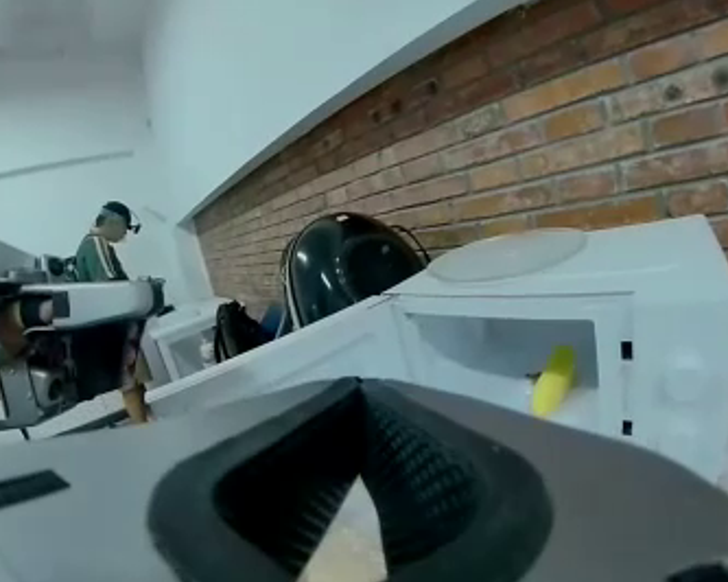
(1) Locate a microwave and estimate the distance from the camera (inches).
Solution: <608, 274>, 11.9 inches
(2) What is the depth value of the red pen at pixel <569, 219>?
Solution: can't see any red pen
